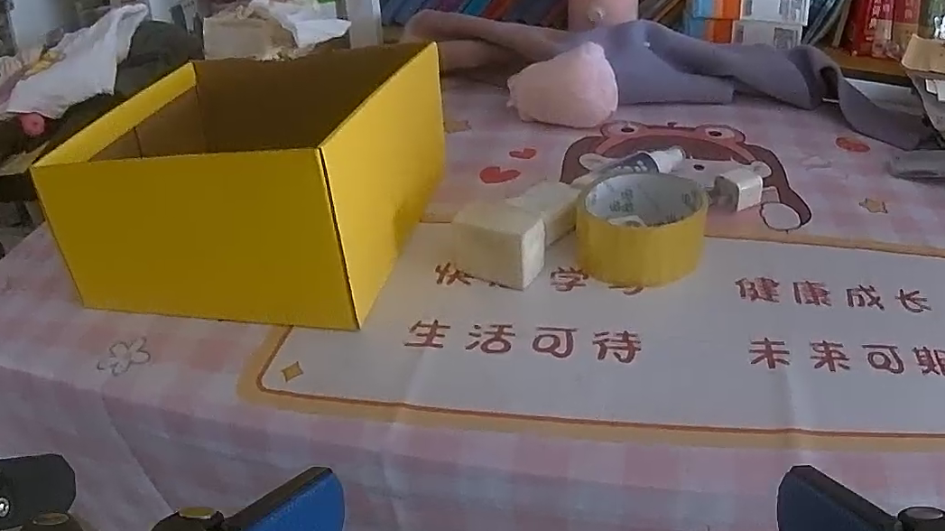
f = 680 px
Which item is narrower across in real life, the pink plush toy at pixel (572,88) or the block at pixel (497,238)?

the block

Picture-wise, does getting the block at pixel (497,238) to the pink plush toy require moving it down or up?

up

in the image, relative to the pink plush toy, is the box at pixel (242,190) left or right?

left

